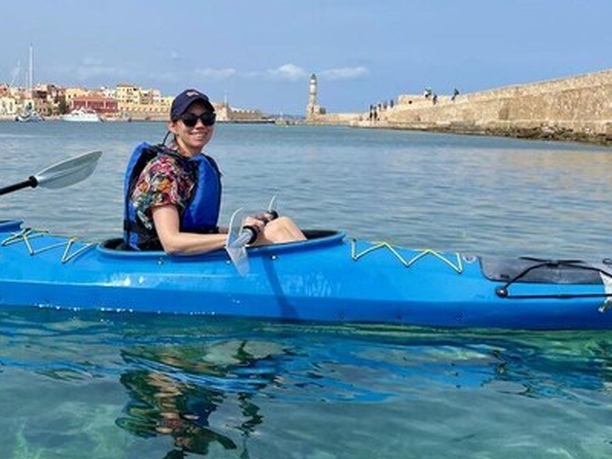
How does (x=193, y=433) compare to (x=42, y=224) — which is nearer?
(x=193, y=433)

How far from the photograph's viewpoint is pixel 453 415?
435 cm

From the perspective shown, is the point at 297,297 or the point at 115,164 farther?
the point at 115,164

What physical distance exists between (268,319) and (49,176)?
8.37ft

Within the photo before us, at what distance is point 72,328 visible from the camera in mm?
5465

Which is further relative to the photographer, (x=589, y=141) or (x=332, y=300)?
(x=589, y=141)

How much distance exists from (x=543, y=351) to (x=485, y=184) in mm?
14021

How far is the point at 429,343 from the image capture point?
18.3 ft

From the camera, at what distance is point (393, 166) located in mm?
26261

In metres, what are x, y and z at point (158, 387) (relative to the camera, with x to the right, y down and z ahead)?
(-0.81, 0.87, 4.45)

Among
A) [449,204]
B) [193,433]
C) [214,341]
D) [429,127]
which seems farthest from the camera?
[429,127]

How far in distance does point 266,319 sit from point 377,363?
995 millimetres

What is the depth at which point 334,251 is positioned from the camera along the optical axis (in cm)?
589

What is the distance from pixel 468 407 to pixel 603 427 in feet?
2.07

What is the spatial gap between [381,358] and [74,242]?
8.40ft

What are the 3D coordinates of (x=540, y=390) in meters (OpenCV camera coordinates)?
(1.29, 0.89, 4.81)

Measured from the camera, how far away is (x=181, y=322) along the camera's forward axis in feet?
18.7

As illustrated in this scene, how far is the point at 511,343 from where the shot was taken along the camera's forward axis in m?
5.65

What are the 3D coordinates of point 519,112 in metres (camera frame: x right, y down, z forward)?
(13.95, -7.82, 55.45)

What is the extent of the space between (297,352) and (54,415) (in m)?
1.76

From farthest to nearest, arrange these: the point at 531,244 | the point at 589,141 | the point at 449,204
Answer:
the point at 589,141 → the point at 449,204 → the point at 531,244

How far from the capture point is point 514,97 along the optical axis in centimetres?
5646

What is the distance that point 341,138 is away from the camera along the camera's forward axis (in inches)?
2414
